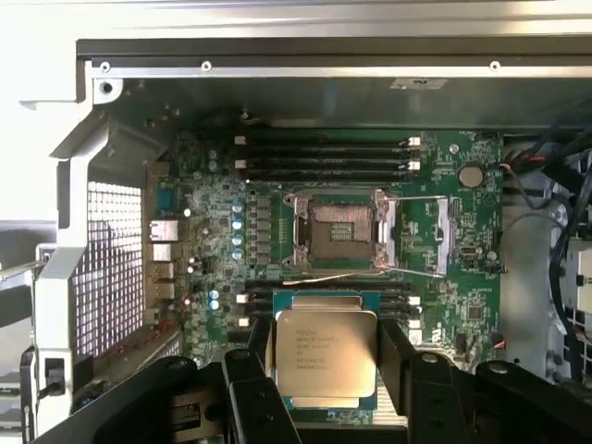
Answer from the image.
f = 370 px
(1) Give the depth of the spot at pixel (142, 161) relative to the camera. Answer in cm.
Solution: It's roughly 26 centimeters from the lens.
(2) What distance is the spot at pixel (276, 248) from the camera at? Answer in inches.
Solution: About 13 inches.
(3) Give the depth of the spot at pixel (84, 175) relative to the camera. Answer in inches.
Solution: It's roughly 8 inches from the lens.
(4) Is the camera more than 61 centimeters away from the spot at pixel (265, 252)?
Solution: No.
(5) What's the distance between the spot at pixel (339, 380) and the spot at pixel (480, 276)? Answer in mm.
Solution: approx 240 millimeters
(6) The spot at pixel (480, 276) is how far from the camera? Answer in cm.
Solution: Close to 33 centimeters.
